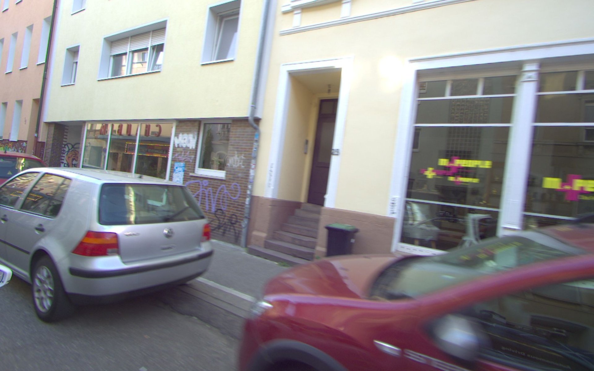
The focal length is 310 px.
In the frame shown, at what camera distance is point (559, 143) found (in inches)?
323

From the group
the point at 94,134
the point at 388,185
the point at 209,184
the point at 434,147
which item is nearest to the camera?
the point at 388,185

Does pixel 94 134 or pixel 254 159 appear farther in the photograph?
pixel 94 134

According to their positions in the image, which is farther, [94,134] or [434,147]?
[94,134]

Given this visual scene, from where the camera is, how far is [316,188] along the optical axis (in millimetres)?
7587

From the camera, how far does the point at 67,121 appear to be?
1136 cm

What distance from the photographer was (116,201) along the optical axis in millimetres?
3711

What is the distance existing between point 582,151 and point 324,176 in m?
7.55

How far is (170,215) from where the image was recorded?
3521 mm

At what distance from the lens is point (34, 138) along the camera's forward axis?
1340 centimetres

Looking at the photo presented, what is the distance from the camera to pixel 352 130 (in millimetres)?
5710

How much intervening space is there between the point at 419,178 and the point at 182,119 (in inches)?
278

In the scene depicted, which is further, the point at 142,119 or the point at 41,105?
the point at 41,105

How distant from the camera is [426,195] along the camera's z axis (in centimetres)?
657

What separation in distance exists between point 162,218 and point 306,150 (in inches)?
187

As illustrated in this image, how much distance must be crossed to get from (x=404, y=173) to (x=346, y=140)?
1231mm

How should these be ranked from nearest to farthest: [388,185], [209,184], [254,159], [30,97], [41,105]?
[388,185], [254,159], [209,184], [41,105], [30,97]

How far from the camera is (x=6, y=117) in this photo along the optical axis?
14.7 metres

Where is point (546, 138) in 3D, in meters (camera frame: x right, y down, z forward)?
(6.40, -1.38, 7.86)

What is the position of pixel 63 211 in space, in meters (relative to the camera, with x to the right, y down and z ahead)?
(-2.30, 0.16, 2.98)

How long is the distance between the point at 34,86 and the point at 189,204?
14537mm

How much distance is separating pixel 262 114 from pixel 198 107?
1.96 metres

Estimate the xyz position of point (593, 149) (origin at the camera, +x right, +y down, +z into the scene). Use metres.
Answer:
(8.01, -1.16, 8.30)
